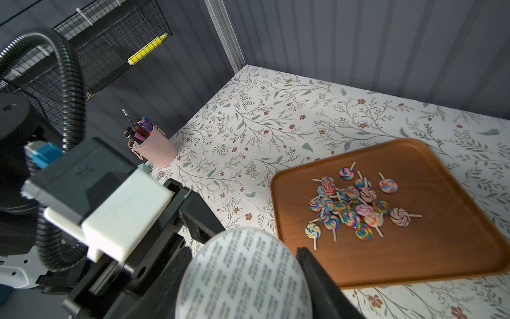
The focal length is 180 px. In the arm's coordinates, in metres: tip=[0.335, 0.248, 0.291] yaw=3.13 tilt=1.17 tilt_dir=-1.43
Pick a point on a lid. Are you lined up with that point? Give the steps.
Lid: at (246, 276)
Spot straight below the gripper: (248, 258)
Error right in the image ≈ 0.008 m
Error up in the image ≈ -0.011 m
Image right, in the arm's axes = (cos(yaw), sin(yaw)) = (cos(3.13), sin(3.13)) = (-1.000, 0.012)
Image up, in the arm's axes = (-sin(yaw), cos(yaw)) = (-0.012, -1.000)
Move = error right × image right + error up × image up = 0.008 × (-1.000, 0.012) + (-0.011) × (-0.012, -1.000) = (-0.008, 0.011) m
Goal = tip + move = (0.335, 0.248) + (-0.008, 0.011) = (0.327, 0.259) m
Length of the move = √((-0.008)² + 0.011²) = 0.014 m
Lined up (within 0.02 m)? 0.014 < 0.02, so yes
